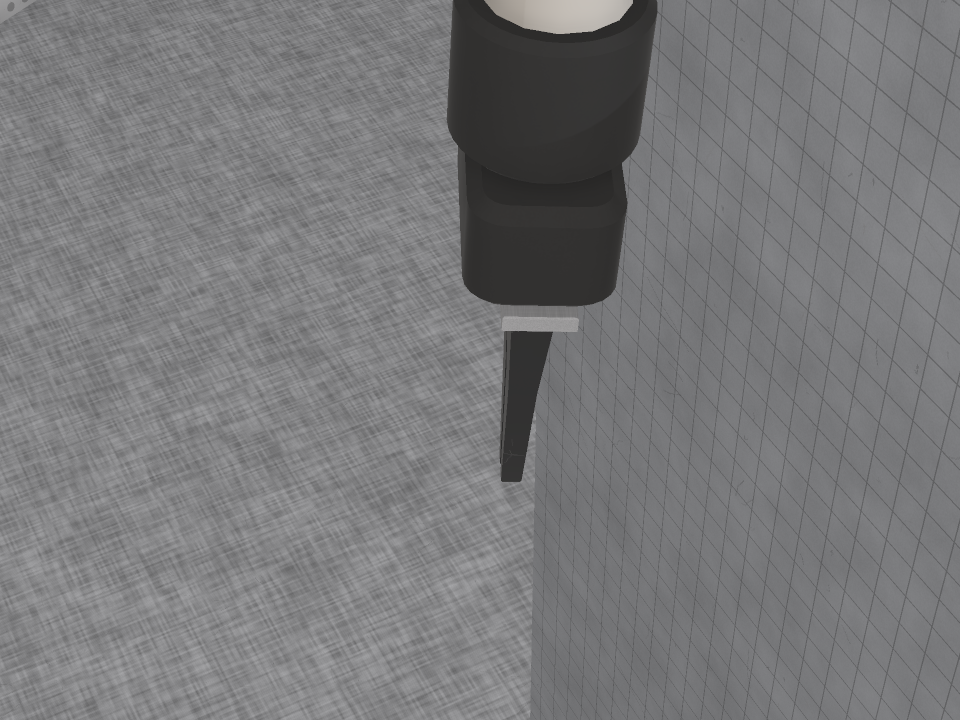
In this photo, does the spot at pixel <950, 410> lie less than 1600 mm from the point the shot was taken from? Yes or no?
Yes
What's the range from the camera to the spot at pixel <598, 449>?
1113 mm
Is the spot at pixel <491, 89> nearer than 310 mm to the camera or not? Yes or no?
No
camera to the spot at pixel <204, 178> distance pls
2504 mm
